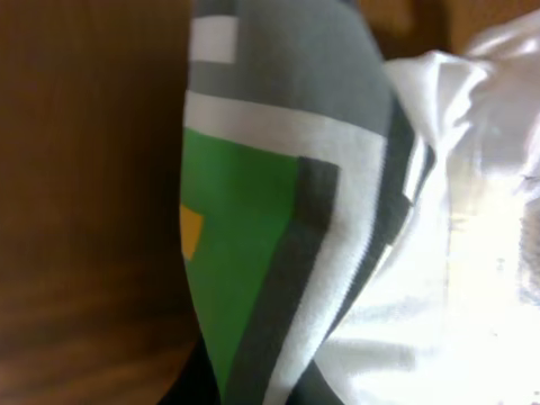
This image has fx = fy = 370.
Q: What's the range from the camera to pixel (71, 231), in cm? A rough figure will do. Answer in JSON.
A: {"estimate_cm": 9}
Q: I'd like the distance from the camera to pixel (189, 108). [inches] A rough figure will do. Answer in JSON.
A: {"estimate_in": 4}
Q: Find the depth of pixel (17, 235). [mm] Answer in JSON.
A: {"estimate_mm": 81}
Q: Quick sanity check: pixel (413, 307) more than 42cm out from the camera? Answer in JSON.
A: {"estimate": false}
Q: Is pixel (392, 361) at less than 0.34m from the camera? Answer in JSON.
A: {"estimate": true}
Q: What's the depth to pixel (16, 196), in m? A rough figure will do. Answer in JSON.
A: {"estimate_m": 0.08}
